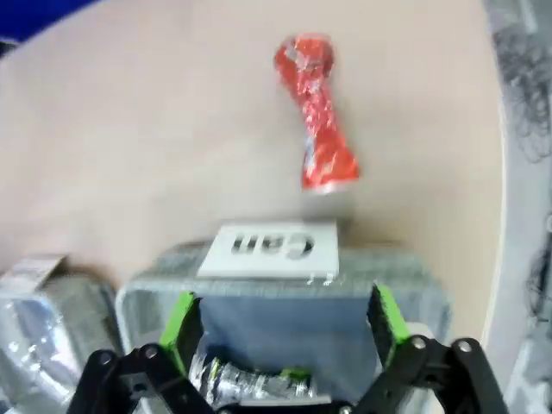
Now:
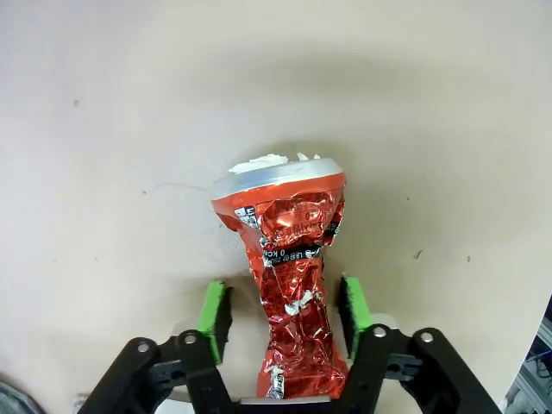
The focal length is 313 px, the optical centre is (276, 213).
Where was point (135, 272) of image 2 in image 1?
[223, 132]
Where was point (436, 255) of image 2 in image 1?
[395, 106]
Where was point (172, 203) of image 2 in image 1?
[247, 89]
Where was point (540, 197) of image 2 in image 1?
[461, 73]
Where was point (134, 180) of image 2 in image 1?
[226, 80]
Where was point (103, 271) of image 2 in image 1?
[202, 136]
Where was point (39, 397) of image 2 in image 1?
[119, 281]
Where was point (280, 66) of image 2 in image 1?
[296, 22]
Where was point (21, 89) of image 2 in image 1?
[149, 44]
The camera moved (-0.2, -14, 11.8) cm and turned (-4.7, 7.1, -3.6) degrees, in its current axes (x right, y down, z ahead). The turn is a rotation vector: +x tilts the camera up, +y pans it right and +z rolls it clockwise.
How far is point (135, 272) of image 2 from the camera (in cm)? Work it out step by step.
Match in image 1: (223, 132)
Lens distortion: too large to triangulate
Depth by eye ≈ 16.2 cm
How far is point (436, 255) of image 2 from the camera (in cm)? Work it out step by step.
Match in image 1: (395, 106)
Lens distortion: too large to triangulate
Depth by eye ≈ 15.5 cm
